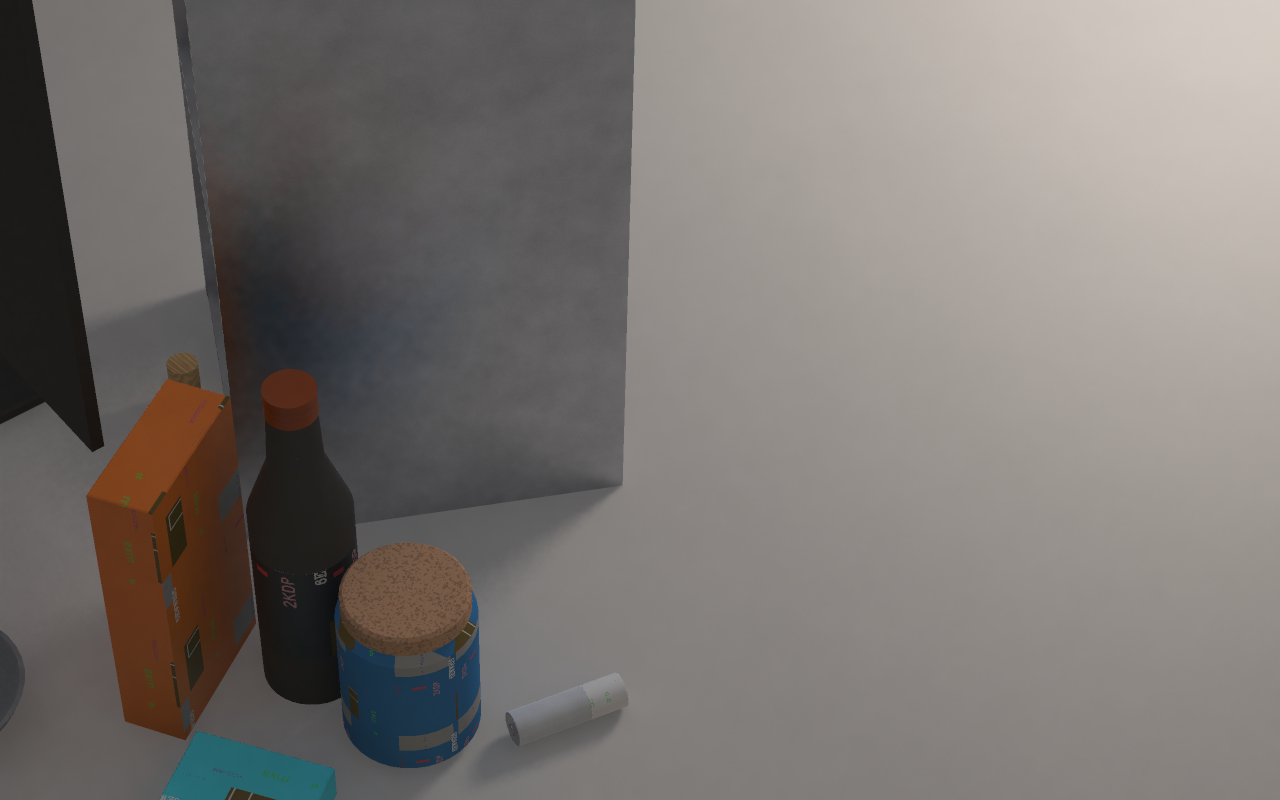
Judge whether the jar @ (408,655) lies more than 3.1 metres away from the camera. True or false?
false

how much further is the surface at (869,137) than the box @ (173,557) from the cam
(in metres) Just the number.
0.5

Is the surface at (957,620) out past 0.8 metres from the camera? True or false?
true

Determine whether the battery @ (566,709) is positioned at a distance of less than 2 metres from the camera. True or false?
true

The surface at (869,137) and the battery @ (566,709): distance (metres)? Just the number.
0.6

